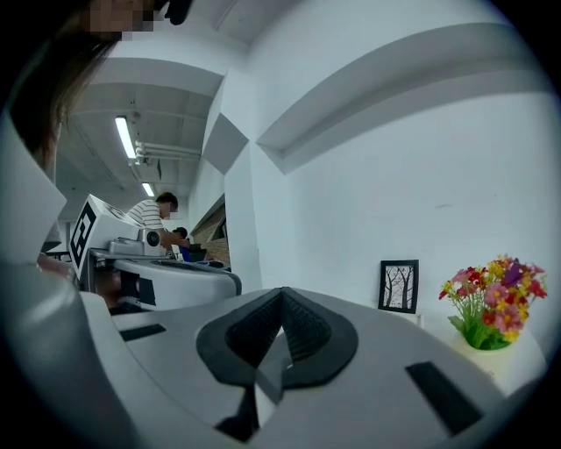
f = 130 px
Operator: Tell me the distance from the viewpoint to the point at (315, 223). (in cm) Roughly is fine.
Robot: Around 55 cm.
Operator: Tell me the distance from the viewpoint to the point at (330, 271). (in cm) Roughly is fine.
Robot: Around 50 cm.
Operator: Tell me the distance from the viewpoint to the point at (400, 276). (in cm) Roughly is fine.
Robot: Around 29 cm.
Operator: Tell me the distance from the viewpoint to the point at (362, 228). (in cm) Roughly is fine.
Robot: Around 41 cm.
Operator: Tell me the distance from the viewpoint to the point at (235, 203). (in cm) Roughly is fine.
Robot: Around 71 cm.
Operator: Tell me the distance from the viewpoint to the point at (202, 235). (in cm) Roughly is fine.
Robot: Around 279 cm.
